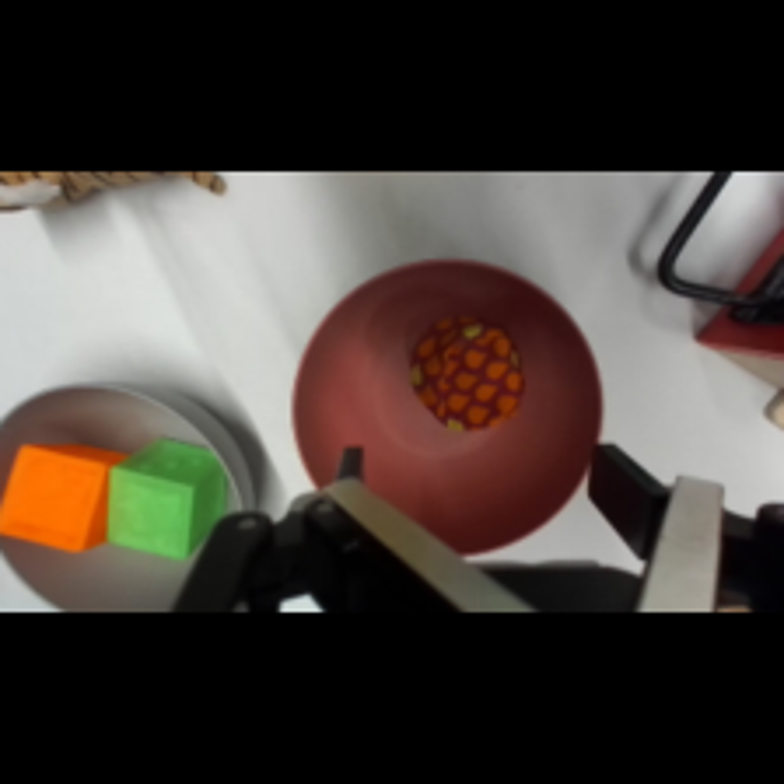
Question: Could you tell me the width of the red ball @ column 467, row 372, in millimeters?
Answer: Approximately 67 mm.

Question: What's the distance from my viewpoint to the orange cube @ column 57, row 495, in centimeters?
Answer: Approximately 26.4 cm.

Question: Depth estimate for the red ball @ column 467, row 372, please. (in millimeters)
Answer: Approximately 257 mm.

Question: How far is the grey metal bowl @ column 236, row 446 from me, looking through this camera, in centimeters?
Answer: Approximately 29.3 cm.

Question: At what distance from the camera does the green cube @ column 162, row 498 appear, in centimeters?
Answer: Approximately 27.4 cm.

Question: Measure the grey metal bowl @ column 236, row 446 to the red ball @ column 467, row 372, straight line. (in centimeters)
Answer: Approximately 16.5 cm.

